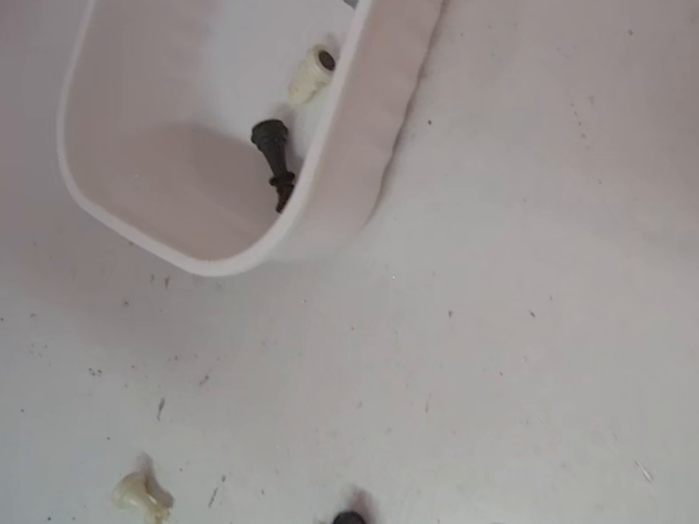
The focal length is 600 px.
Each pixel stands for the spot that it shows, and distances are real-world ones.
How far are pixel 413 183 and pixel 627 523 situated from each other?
15.4 centimetres

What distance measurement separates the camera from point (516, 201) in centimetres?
24.2

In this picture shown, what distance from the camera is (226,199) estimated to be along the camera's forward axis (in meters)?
0.336

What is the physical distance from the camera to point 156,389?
356 mm

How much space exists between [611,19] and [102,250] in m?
0.318

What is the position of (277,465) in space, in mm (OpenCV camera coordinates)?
(-31, 90, 303)

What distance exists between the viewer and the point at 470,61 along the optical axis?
259 mm

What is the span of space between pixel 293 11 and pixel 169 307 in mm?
166

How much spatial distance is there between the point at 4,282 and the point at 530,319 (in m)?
0.372

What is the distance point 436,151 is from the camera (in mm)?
266

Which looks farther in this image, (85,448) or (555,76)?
(85,448)

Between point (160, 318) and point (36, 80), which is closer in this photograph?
point (160, 318)

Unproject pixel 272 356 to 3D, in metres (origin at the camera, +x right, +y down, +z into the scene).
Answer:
(-0.035, 0.043, 0.311)

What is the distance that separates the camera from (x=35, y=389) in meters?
0.421

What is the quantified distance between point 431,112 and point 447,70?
0.019 meters

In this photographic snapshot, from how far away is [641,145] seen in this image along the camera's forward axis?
0.213m

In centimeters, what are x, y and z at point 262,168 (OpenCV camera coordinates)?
(-4.3, -4.6, 32.3)

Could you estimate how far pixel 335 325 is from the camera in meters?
0.290

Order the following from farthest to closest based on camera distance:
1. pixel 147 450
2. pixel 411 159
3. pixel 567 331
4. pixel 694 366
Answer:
pixel 147 450
pixel 411 159
pixel 567 331
pixel 694 366

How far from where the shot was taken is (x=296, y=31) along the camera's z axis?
319 mm

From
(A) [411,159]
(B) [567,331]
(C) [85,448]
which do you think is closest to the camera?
(B) [567,331]

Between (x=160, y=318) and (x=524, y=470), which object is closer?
(x=524, y=470)

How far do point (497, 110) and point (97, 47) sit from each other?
0.674 feet
